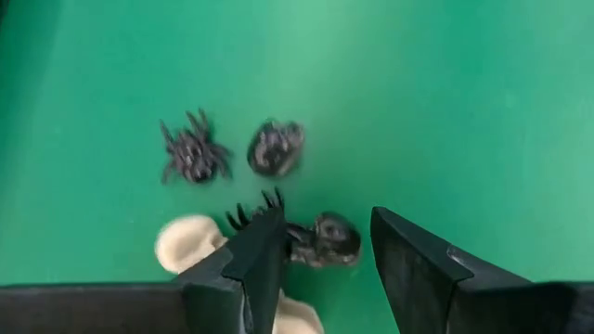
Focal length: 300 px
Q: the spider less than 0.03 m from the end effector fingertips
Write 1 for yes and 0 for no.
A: 0
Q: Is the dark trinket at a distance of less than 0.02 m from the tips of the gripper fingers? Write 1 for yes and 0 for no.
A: 1
